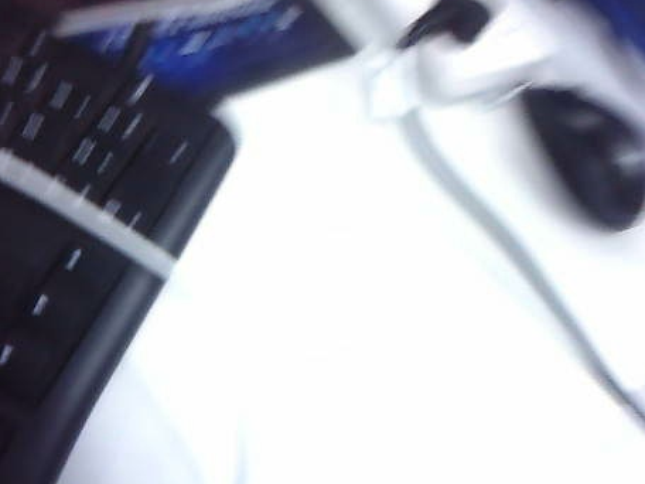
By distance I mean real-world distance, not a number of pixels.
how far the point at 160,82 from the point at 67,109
distance from the point at 160,82 to the point at 67,109 is roughly 1.7 inches
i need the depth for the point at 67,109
Seen from the camera, the point at 67,109 lies at a depth of 9.6 inches.
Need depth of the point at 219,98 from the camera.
The camera's distance to the point at 219,98 comes out to 12.6 inches.
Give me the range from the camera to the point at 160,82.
The distance between the lens and the point at 160,82 is 10.7 inches.
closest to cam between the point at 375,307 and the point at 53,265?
The point at 375,307 and the point at 53,265 differ in depth, and the closer of them is the point at 53,265.
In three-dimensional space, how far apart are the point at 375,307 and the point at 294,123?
Going straight from the point at 375,307 to the point at 294,123 covers 4.3 inches.
